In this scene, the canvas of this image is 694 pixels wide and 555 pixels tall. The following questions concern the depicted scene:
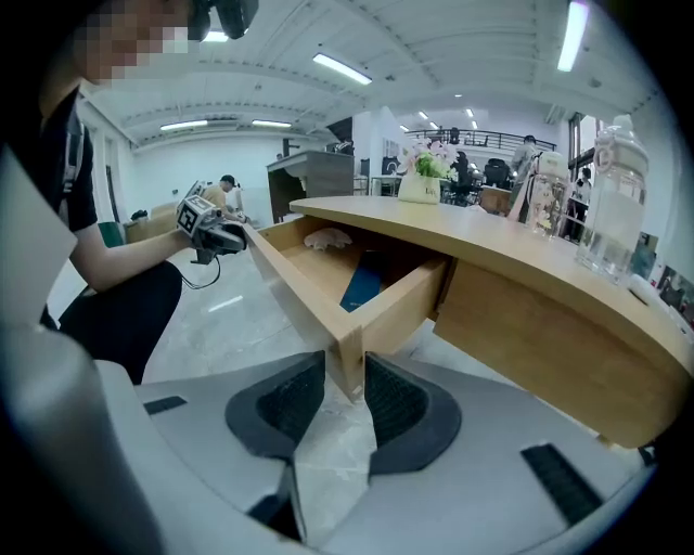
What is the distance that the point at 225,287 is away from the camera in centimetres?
83.9

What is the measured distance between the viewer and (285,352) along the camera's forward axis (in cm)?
51.2

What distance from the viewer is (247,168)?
4.353 m

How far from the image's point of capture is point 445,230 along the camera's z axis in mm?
140

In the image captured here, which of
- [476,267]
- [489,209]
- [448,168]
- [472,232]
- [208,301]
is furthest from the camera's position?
[489,209]

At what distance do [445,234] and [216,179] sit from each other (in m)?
6.328

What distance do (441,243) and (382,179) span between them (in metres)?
4.202

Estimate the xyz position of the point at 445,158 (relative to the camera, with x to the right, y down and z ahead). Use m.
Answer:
(0.261, -0.306, 0.345)

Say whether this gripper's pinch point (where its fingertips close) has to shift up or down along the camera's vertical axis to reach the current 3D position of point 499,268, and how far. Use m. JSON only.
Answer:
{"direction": "up", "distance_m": 0.057}

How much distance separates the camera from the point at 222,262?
114.1cm

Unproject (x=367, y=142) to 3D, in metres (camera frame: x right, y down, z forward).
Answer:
(0.543, -3.601, 3.776)

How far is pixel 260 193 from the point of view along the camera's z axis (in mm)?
2104

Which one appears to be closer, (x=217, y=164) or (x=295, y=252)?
(x=295, y=252)

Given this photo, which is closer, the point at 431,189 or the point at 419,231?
the point at 419,231

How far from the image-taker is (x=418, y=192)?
1.357 feet

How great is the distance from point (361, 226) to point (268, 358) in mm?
535

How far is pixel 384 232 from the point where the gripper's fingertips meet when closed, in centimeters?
12.8

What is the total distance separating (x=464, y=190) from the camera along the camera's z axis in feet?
9.821

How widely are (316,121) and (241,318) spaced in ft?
20.041

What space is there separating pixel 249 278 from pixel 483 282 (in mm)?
1096

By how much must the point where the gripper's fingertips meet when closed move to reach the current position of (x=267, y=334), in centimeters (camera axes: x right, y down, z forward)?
(-30.3, 18.3, 46.9)

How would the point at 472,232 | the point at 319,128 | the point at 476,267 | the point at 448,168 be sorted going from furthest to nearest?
the point at 319,128 → the point at 448,168 → the point at 472,232 → the point at 476,267

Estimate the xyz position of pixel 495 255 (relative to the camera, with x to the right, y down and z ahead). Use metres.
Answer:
(0.112, -0.014, 0.099)

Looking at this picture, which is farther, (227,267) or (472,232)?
(227,267)

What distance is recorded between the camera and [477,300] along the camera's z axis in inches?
5.19

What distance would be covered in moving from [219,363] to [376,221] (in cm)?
66.1

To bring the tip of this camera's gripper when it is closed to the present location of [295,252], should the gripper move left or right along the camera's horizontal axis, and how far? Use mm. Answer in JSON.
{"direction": "left", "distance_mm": 112}
